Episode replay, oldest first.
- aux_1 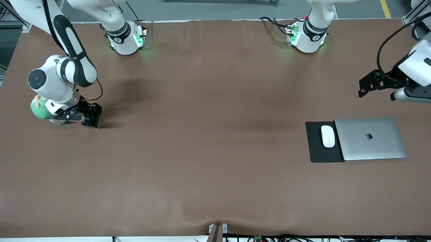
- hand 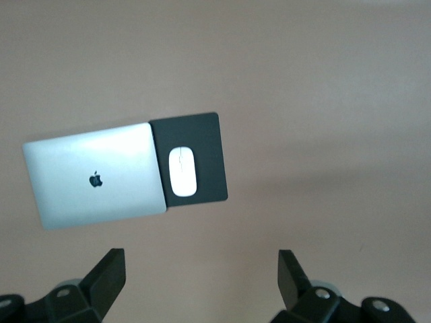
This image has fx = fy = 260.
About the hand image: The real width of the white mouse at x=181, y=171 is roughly 5.6cm.
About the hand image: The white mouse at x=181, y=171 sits 59.0cm from the camera.
